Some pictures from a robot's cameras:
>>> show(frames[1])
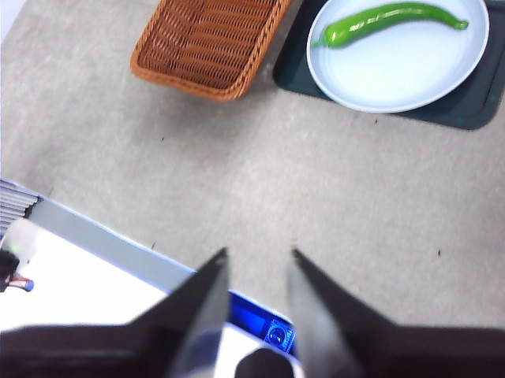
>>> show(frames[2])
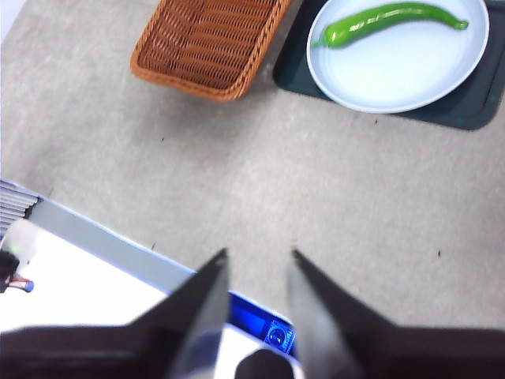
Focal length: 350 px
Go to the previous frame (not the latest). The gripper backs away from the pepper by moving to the left.
